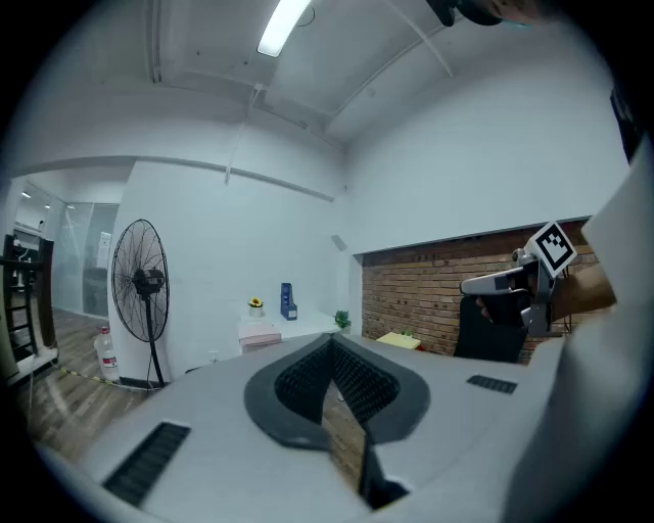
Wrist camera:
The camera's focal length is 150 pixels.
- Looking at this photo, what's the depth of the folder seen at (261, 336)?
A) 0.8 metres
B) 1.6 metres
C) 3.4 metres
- A
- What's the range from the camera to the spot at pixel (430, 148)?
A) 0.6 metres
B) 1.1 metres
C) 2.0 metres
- B
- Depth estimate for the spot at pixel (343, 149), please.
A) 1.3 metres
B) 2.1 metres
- B
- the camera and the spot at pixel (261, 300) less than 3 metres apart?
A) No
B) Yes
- B
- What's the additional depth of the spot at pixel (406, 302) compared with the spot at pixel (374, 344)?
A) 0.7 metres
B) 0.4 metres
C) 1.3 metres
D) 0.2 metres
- C
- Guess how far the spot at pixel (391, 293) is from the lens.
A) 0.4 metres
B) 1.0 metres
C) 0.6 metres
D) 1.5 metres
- D
